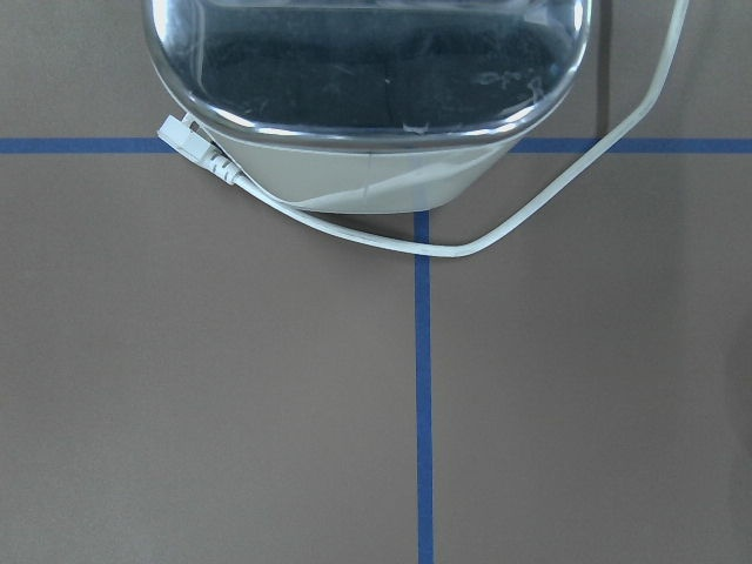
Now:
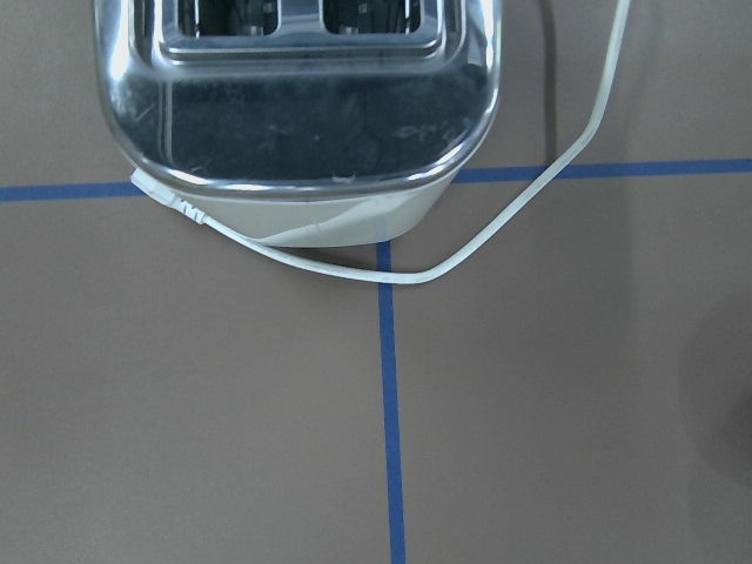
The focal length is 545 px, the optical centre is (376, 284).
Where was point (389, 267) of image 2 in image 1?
[427, 239]
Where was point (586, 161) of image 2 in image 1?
[640, 135]
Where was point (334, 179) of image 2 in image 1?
[404, 128]
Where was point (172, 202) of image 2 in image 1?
[201, 160]
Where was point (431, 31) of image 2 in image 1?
out of view
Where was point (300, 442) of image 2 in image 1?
[327, 418]
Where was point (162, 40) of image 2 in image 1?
out of view
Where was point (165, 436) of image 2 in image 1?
[186, 406]
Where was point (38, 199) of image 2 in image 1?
[58, 152]
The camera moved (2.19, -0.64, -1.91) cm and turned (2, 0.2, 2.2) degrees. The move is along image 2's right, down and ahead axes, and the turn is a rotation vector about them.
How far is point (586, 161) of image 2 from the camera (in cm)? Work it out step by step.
In image 1: (640, 135)
Lens distortion: small
Corrected for the turn = (640, 135) rotated by (-2, -0.2, -2.2) degrees = (630, 146)
Shift in x = 630 - 586 = 44 px
Pixels from centre = 630 - 376 = 254 px
Depth = (focal length * move right - pixels from centre * move ahead) / shift = (545 * 2.19 - 254 * (-1.91)) / 44 = (1193.55 - (-485.14)) / 44 = 1678.69 / 44 = 38.2 cm
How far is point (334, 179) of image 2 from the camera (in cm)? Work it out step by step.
In image 1: (404, 128)
Lens distortion: small
Corrected for the turn = (404, 128) rotated by (-2, -0.2, -2.2) degrees = (396, 147)
Shift in x = 396 - 334 = 62 px
Pixels from centre = 396 - 376 = 20 px
Depth = (focal length * move right - pixels from centre * move ahead) / shift = (545 * 2.19 - 20 * (-1.91)) / 62 = (1193.55 - (-38.2)) / 62 = 1231.75 / 62 = 19.9 cm
